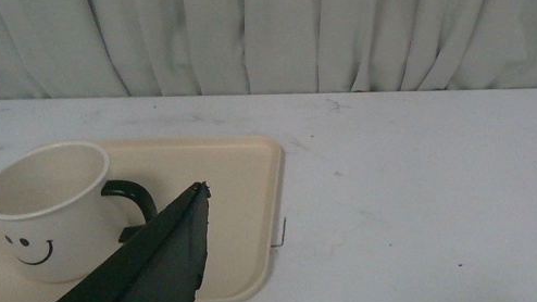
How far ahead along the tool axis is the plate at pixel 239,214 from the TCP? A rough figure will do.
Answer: About 0.25 m, forward only.
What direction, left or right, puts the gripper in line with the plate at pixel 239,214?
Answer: Left, I think.
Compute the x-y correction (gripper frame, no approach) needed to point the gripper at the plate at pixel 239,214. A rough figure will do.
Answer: You'd move 0.10 m to the left and 0.27 m down.
